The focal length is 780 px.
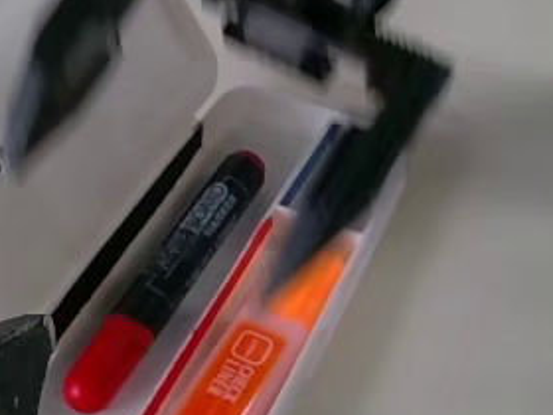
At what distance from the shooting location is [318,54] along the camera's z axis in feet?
0.766

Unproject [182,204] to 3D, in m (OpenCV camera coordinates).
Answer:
(-0.038, -0.001, 0.317)

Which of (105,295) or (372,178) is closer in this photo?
(372,178)

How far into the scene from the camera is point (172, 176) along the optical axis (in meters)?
0.319

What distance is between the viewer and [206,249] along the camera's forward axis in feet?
0.940

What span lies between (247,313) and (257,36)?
0.092 m

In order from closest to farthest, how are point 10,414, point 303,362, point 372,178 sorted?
point 10,414
point 372,178
point 303,362

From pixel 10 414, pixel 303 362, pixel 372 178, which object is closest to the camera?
pixel 10 414

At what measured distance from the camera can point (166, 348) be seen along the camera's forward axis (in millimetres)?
270

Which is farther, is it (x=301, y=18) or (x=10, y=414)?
(x=301, y=18)

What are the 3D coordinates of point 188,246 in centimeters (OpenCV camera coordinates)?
(-3.2, 1.4, 28.4)

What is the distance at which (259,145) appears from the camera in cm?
34.3

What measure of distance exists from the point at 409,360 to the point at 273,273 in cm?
9.1

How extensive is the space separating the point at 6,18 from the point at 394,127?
0.139 metres

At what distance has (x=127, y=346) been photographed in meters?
0.256

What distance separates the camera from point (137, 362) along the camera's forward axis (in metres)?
0.259

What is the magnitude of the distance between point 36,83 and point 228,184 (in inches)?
4.12

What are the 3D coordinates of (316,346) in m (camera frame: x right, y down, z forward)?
(0.014, 0.049, 0.271)

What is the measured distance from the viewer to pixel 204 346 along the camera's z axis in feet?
0.866

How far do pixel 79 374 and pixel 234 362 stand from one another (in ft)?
0.165

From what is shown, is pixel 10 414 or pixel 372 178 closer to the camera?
pixel 10 414

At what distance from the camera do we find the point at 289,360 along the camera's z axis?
0.846 ft

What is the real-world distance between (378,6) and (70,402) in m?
0.152
